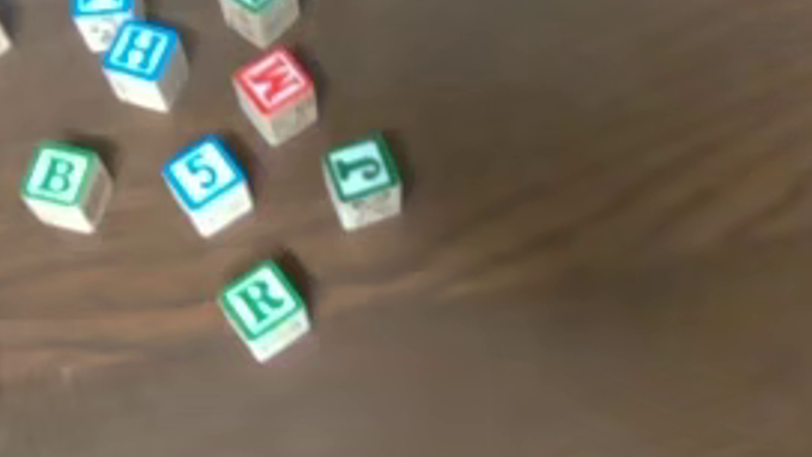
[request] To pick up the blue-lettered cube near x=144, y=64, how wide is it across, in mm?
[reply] 37 mm
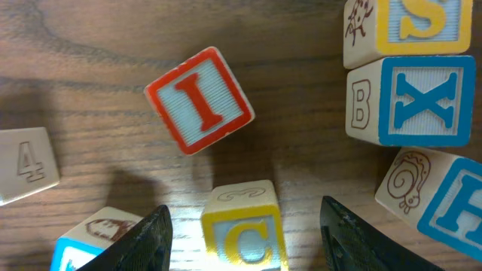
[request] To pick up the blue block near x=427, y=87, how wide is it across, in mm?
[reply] 30 mm
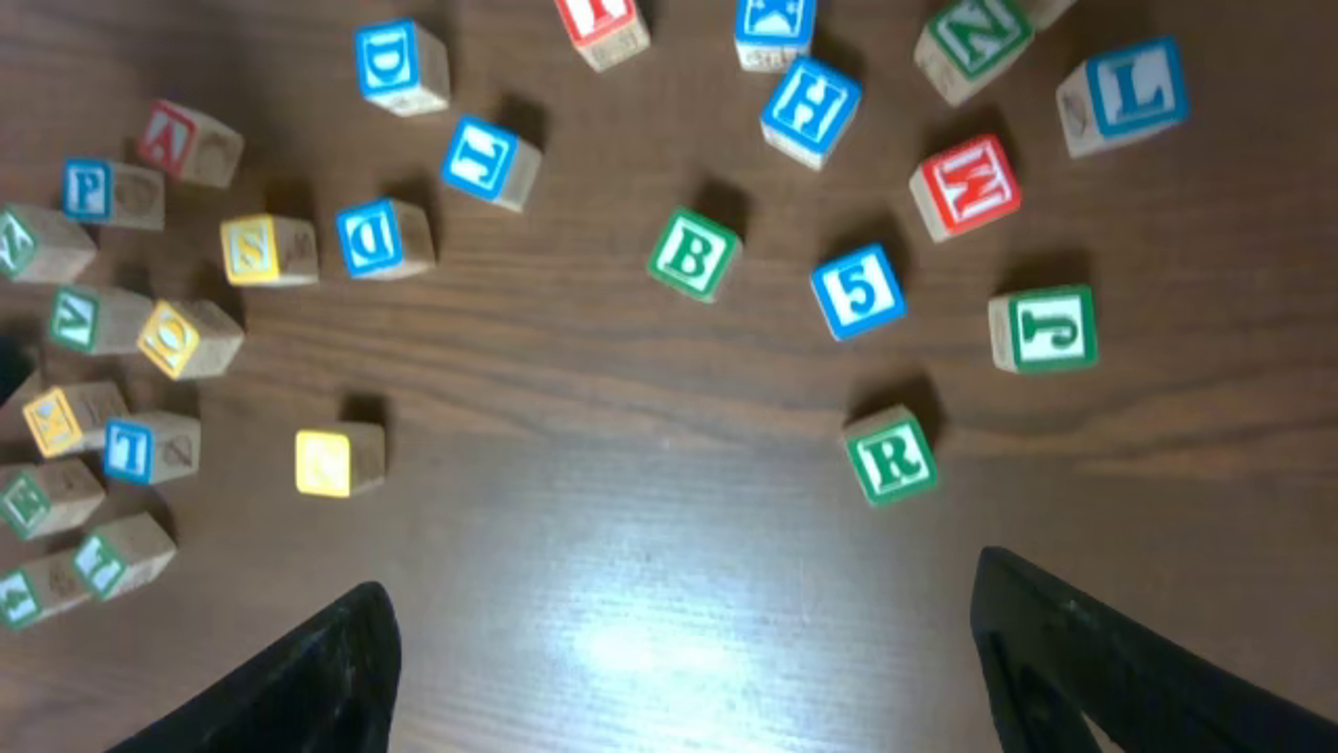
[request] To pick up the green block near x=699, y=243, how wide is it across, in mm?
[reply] 31 mm
